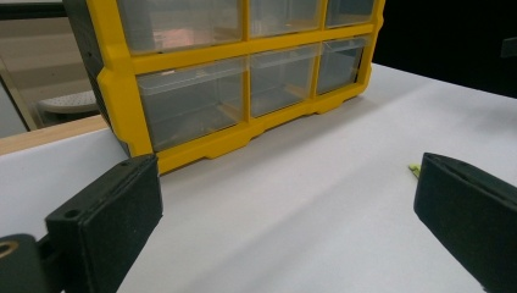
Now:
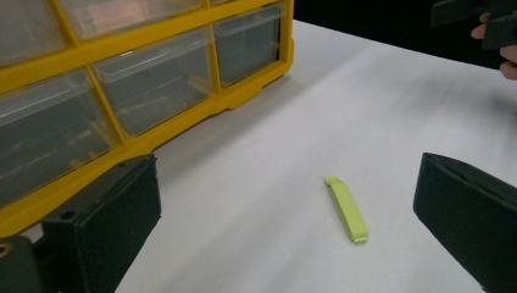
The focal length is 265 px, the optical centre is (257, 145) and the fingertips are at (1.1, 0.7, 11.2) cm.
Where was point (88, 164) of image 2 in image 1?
[218, 132]
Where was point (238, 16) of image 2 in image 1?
[337, 40]
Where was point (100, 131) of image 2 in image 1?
[226, 111]
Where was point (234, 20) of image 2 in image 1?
[335, 42]
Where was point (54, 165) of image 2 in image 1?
[196, 128]
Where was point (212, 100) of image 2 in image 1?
[308, 102]
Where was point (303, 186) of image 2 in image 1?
[390, 168]
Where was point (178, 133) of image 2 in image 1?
[282, 123]
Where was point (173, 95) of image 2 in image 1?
[274, 97]
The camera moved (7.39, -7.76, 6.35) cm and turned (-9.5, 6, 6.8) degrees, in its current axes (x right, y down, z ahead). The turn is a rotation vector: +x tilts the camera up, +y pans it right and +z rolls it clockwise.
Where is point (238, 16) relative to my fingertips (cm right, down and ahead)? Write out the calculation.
Match in image 1: (337, 40)
Lens distortion: small
Corrected for the turn = (337, 40) rotated by (9.5, -6, -6.8) degrees = (297, -19)
Shift in x = 297 − 238 = 59 px
Pixels from centre = 297 − 257 = 40 px
Depth = (focal length × move right − pixels from centre × move ahead) / shift = (265 × 7.39 − 40 × 6.35) / 59 = (1958.35 − 254) / 59 = 1704.35 / 59 = 28.9 cm
Right of the camera ≈ -2.1 cm
Down from the camera ≈ -14.3 cm
Offset = (right, down, depth) − fingertips = (-2.1, -14.3, 28.9) − (1.1, 0.7, 11.2) = (-3.2, -15.0, 17.7) cm
If I closed now, would that point be between the fingertips? no
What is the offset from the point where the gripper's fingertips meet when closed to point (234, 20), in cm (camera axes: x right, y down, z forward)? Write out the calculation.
Match in image 1: (335, 42)
Lens distortion: small
Corrected for the turn = (335, 42) rotated by (9.5, -6, -6.8) degrees = (295, -17)
Shift in x = 295 − 234 = 61 px
Pixels from centre = 295 − 257 = 38 px
Depth = (focal length × move right − pixels from centre × move ahead) / shift = (265 × 7.39 − 38 × 6.35) / 61 = (1958.35 − 241.3) / 61 = 1717.05 / 61 = 28.1 cm
Right of the camera ≈ -2.4 cm
Down from the camera ≈ -13.5 cm
Offset = (right, down, depth) − fingertips = (-2.4, -13.5, 28.1) − (1.1, 0.7, 11.2) = (-3.5, -14.2, 16.9) cm
If I closed now, would that point be between the fingertips? no
